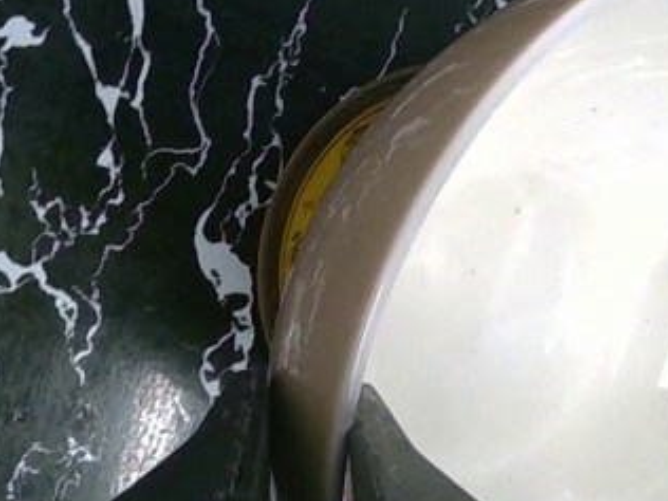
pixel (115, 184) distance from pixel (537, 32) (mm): 189
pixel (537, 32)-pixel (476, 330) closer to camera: pixel (537, 32)
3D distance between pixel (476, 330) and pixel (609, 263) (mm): 43
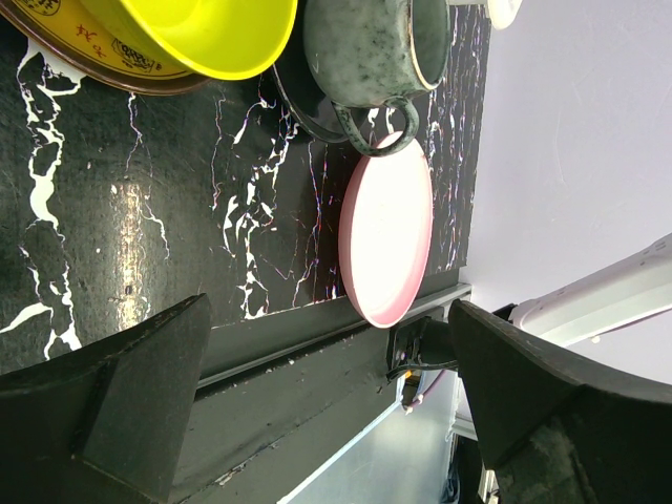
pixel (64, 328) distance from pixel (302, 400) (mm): 214
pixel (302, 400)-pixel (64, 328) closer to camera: pixel (64, 328)
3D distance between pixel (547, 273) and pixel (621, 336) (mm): 169
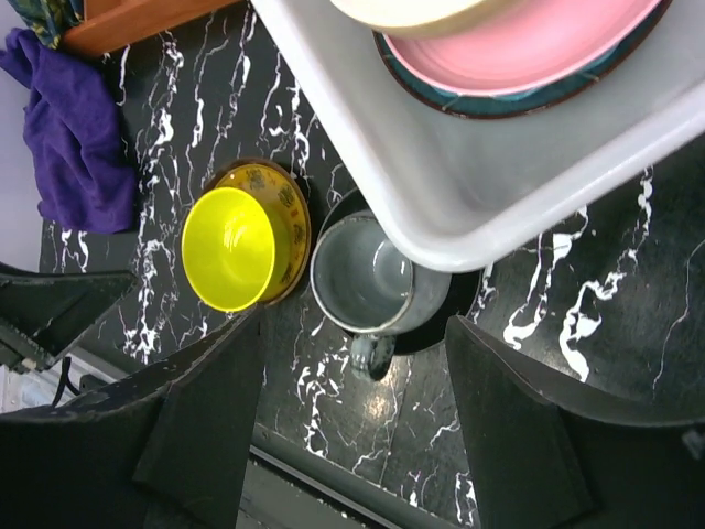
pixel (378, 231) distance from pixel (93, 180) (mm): 378
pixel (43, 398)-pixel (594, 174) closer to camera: pixel (594, 174)
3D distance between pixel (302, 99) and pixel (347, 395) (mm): 285
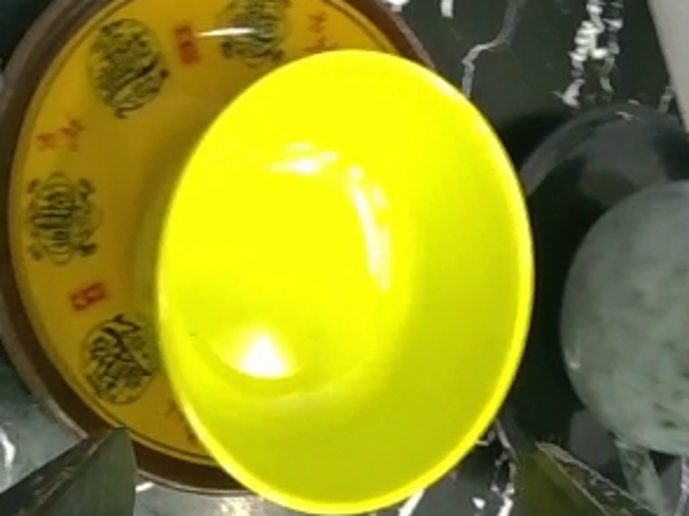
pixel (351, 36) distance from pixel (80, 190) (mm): 93
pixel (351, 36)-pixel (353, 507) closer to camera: pixel (353, 507)
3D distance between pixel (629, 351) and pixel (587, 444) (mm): 69
